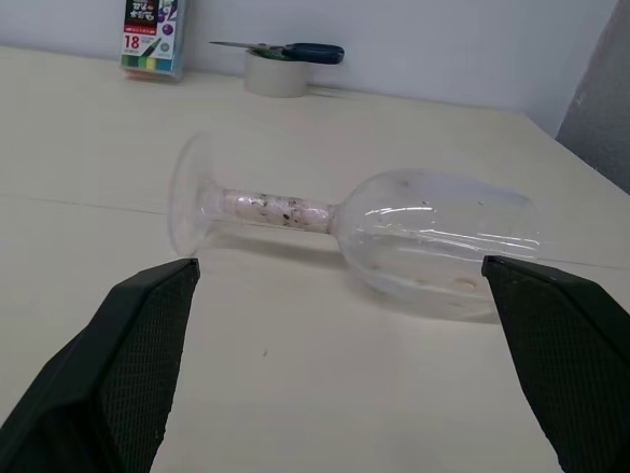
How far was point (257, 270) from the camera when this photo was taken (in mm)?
233

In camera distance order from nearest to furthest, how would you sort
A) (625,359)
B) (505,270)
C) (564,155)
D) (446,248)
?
(625,359) → (505,270) → (446,248) → (564,155)

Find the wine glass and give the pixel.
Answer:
[392, 225]

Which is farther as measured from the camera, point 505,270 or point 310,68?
point 310,68

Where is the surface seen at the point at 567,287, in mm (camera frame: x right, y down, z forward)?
(46, 9, 78)

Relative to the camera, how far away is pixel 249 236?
258mm

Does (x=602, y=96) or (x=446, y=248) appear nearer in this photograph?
(x=446, y=248)

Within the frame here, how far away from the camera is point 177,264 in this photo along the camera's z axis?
3.68 inches

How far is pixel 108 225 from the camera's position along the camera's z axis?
0.25 meters

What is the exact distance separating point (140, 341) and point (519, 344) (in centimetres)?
7.4

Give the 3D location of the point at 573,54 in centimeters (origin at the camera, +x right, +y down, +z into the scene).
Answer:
(37.2, -26.3, 61.4)

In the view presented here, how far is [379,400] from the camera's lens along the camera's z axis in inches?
6.87

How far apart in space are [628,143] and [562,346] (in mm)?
595

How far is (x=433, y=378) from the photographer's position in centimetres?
18.8

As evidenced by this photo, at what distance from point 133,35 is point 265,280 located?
429 millimetres

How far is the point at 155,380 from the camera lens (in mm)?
73

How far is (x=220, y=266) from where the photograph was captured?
23.1cm

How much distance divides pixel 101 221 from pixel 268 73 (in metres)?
0.34
